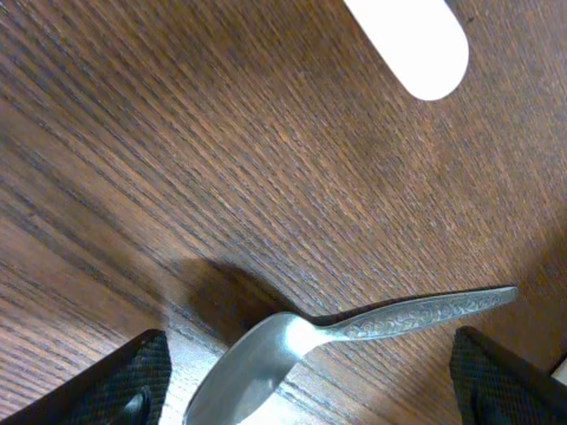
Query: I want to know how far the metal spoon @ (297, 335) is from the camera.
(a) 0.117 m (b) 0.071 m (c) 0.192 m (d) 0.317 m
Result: (a) 0.117 m
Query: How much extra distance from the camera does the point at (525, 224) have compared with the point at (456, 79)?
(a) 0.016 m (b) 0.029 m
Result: (b) 0.029 m
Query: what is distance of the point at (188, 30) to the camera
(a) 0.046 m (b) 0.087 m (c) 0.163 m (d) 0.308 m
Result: (b) 0.087 m
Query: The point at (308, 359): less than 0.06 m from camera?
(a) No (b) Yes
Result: (a) No
